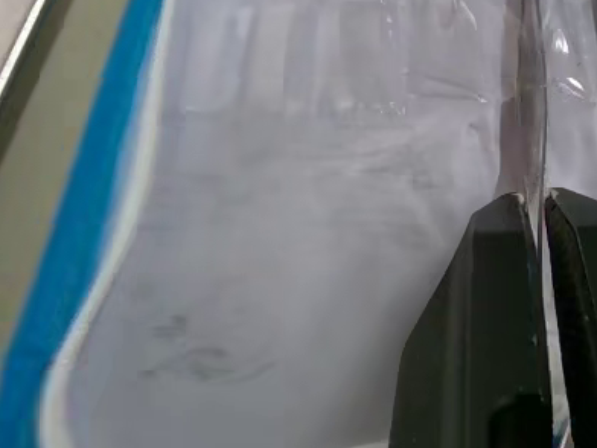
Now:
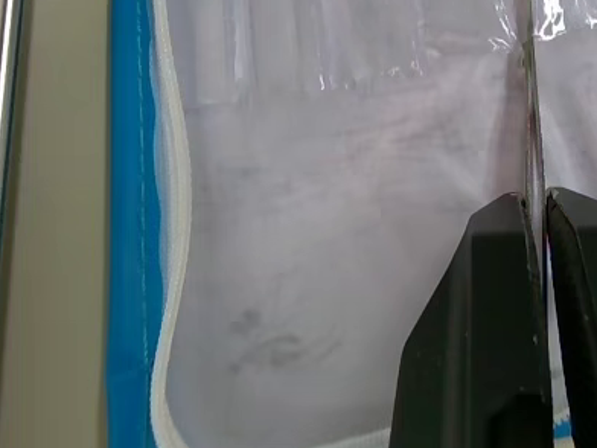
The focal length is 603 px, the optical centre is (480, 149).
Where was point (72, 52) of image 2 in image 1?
[72, 60]
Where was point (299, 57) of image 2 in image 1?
[281, 86]
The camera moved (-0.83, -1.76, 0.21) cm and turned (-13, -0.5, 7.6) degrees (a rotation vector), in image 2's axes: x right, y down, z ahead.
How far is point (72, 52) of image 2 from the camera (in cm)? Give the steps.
Same point in image 1: (72, 60)
Lens distortion: too large to triangulate
Estimated depth: about 13.2 cm
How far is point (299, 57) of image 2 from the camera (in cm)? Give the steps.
Same point in image 1: (281, 86)
Lens distortion: small
Corrected for the turn = (281, 86) rotated by (13, 0.5, -7.6) degrees = (262, -29)
Parallax in y = -29 - 57 = -86 px
Pixels from centre = -29 - 149 = -178 px
Depth = (focal length * move down - pixels from centre * move ahead) / parallax = (603 * (-1.76) - (-178) * 0.21) / (-86) = (-1061.28 - (-37.38)) / (-86) = -1023.9 / (-86) = 11.9 cm
